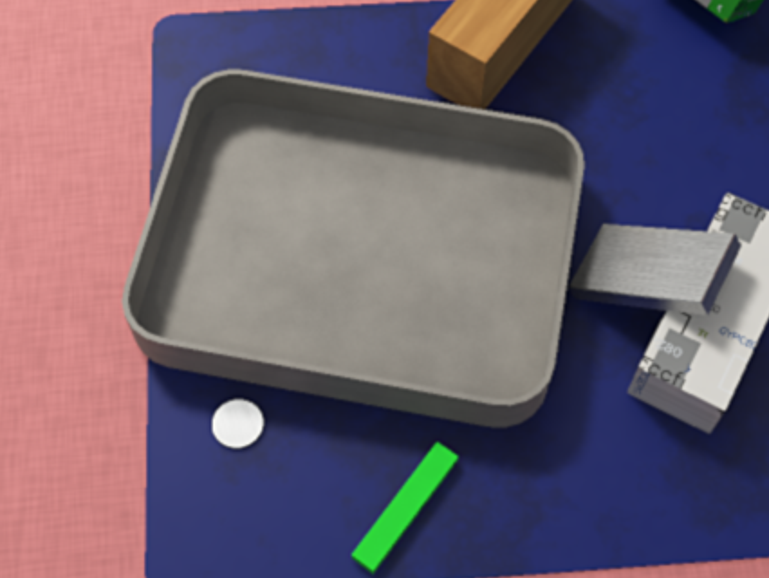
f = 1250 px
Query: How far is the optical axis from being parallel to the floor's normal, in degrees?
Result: ~27°
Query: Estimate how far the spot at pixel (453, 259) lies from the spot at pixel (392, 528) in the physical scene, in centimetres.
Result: ~14.5 centimeters
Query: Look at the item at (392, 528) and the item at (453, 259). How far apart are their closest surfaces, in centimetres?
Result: ~1.5 centimeters
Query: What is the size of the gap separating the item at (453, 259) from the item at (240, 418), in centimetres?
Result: ~1.0 centimeters
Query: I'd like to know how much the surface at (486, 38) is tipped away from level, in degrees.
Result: ~0°
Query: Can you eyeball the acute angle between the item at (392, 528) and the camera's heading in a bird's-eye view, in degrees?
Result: ~36°
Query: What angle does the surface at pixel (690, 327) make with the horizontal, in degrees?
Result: ~0°
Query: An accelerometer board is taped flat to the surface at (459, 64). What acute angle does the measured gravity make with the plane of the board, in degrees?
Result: ~0°
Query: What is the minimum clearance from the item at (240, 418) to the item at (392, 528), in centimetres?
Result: ~7.1 centimeters
